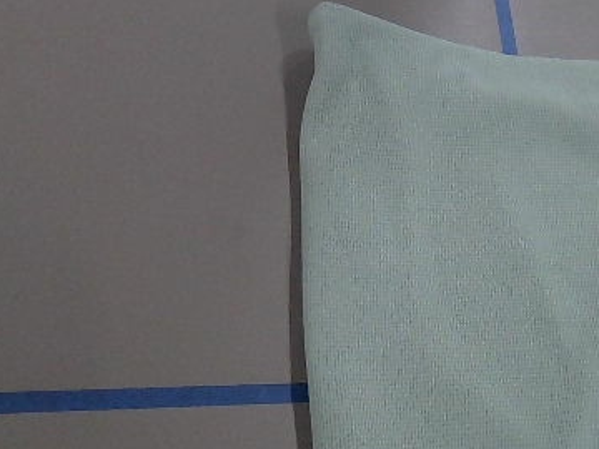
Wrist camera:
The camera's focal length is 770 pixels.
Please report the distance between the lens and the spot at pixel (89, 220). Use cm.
40.4 centimeters
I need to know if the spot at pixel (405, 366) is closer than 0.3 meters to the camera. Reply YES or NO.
NO
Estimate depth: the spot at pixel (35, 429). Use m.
0.360 meters
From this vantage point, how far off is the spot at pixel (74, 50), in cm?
44.3 centimeters
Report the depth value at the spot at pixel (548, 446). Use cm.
38.7 centimeters
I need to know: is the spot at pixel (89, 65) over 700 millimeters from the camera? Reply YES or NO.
NO
